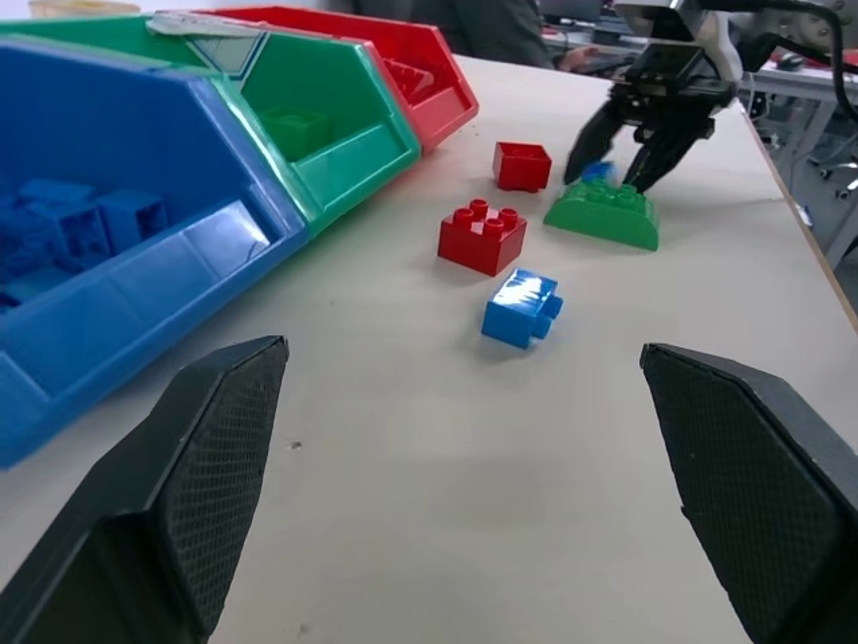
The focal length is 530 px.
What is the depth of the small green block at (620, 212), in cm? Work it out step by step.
Real size ≈ 5.2 cm
Edge pixels: (560, 198), (657, 222)
Size in pixels = sqrt((657 - 560)^2 + (222 - 198)^2) = 100 px
Distance = focal length * real size / size in pixels = 530 * 5.2 / 100 = 27.6 cm
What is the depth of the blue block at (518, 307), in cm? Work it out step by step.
Real size ≈ 2.5 cm
Edge pixels: (492, 297), (552, 320)
Size in pixels = sqrt((552 - 492)^2 + (320 - 297)^2) = 64 px
Distance = focal length * real size / size in pixels = 530 * 2.5 / 64 = 20.7 cm
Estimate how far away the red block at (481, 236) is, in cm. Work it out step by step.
Real size ≈ 2.6 cm
Edge pixels: (471, 267), (489, 214)
Size in pixels = sqrt((489 - 471)^2 + (267 - 214)^2) = 56 px
Distance = focal length * real size / size in pixels = 530 * 2.6 / 56 = 24.6 cm
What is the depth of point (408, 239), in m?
0.27
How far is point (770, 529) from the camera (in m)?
0.07
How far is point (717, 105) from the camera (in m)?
0.31
